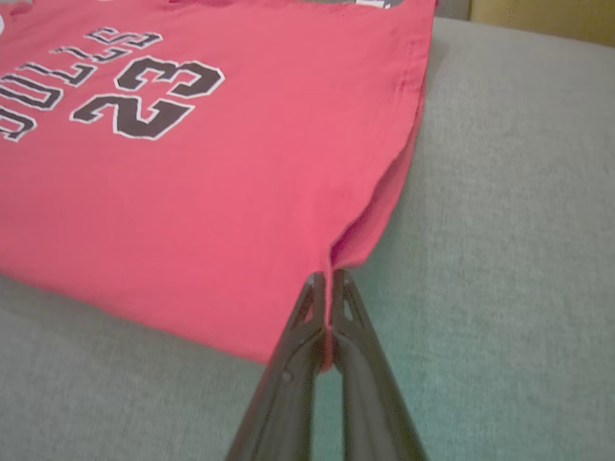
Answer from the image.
| the spot at (7, 291) observed depth | 18.2 centimeters |
| how much farther the spot at (161, 56) is than the spot at (398, 114) | 5.4 centimeters |
| camera distance difference the spot at (70, 68) vs the spot at (178, 225) | 8.7 centimeters |
| the spot at (460, 380) distance from lens | 14.2 centimeters |
| the spot at (220, 317) depth value | 14.5 centimeters |
